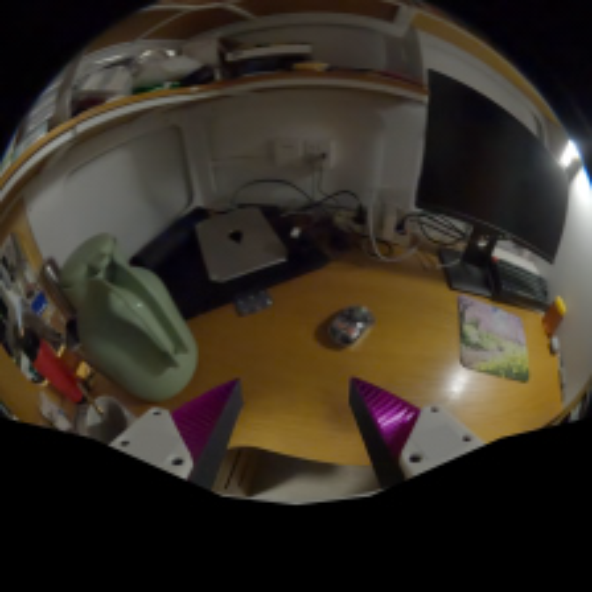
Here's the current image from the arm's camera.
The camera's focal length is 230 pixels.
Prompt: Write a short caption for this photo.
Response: Gripper facing a cluttered wooden desk

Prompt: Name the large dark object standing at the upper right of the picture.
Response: A computer monitor

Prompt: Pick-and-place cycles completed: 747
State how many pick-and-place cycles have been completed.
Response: 747 cycles

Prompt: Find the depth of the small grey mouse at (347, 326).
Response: 39.5 centimetres.

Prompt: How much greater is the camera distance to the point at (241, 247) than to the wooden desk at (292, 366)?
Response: 14.9 centimetres.

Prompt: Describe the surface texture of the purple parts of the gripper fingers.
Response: The purple parts are covered in fine parallel ridges.

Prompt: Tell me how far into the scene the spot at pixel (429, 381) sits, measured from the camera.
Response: 34.4 centimetres.

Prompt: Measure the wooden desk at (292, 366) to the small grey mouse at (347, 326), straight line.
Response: 11.8 centimetres.

